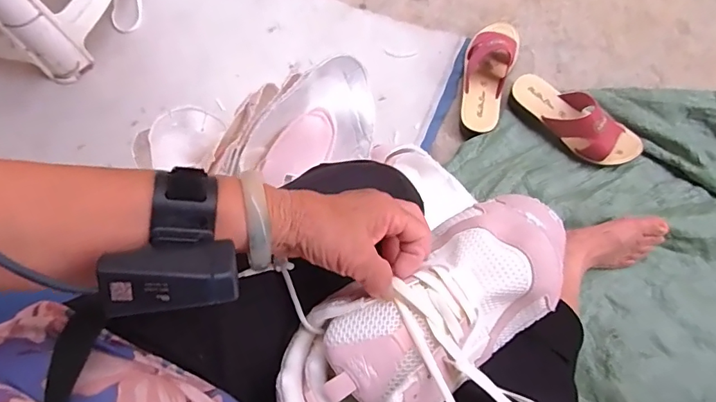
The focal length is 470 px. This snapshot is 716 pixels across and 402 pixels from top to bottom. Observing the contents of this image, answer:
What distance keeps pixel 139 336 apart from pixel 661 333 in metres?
0.710

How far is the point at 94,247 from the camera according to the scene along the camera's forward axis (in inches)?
10.13

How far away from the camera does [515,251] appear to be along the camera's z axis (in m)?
0.366

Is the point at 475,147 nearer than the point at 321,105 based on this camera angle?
No

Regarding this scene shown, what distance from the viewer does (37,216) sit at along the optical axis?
0.250 m

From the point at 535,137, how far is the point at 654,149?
7.50 inches

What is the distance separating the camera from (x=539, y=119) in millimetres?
791

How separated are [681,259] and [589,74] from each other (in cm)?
35.1

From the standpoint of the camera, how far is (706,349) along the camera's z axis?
0.688 metres

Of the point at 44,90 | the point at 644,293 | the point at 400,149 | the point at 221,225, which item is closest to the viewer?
the point at 221,225

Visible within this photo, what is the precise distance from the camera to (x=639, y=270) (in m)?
0.729

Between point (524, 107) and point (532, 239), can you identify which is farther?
point (524, 107)

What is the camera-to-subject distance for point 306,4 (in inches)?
35.56

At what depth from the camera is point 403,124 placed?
83.0cm

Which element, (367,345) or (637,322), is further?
(637,322)

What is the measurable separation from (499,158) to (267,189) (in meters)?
0.580

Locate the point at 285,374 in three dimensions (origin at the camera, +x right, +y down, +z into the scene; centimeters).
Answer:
(-5.5, 13.1, 35.5)

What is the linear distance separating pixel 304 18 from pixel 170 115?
432 mm

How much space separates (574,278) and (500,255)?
32.0 cm

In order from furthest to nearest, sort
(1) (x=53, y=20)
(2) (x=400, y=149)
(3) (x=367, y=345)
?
1. (1) (x=53, y=20)
2. (2) (x=400, y=149)
3. (3) (x=367, y=345)

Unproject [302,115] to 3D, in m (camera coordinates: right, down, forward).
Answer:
(-0.067, -0.102, 0.565)

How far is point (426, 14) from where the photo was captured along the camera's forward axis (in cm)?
89.7

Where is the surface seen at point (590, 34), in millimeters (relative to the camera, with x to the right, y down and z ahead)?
(433, -310, 876)
